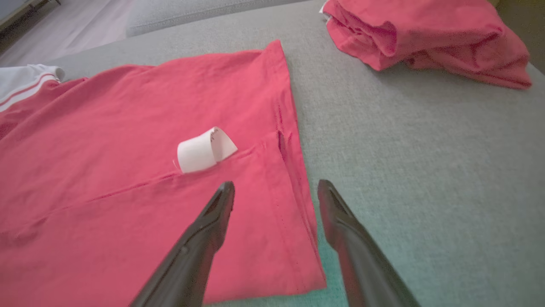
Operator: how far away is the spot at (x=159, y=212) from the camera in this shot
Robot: Somewhere near 15.2 cm.
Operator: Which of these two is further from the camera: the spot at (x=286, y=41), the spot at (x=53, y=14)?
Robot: I think the spot at (x=53, y=14).
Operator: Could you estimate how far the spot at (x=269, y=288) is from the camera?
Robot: Roughly 12.4 cm from the viewpoint.
